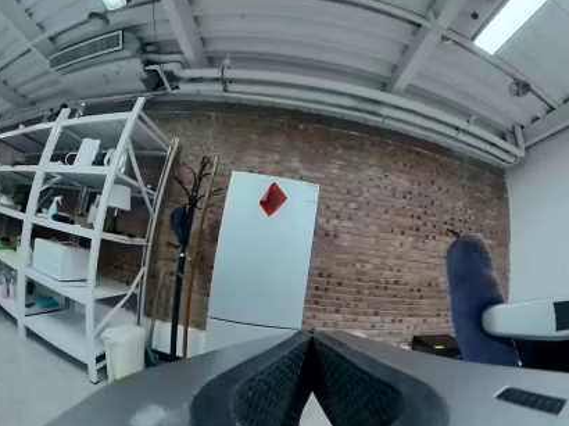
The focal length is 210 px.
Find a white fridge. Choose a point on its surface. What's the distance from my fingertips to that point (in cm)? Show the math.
Where the fingertips would meet: at (322, 327), depth ≈ 11.0 cm
White fridge: at (261, 250), depth ≈ 112.7 cm
Forward = object depth - fingertip depth = 112.7 - 11.0 = 101.7 cm
Right of the fingertips ≈ -25.8 cm
Down from the fingertips ≈ 5.5 cm
Total distance = √(forward² + right² + down²) = √(101.7² + (-25.8)² + 5.5²) = 105.1 cm
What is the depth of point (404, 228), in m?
1.889
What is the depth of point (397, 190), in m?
1.933
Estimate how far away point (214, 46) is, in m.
1.531
